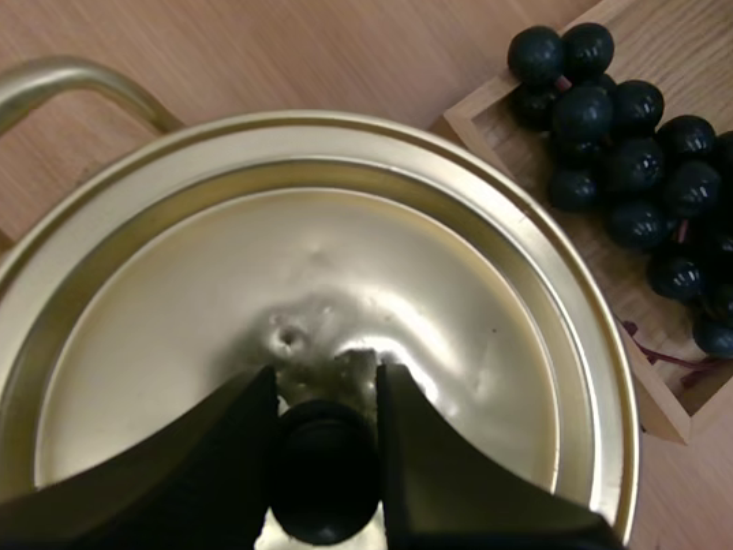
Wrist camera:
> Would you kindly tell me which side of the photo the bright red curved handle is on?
The curved handle is on the left, but it is gold-coloured rather than bright red.
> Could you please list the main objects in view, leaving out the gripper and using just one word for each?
Lid, grapes, box
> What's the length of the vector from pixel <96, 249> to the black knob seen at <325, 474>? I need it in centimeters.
7.4cm.
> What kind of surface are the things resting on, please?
A light brown wood-grain surface
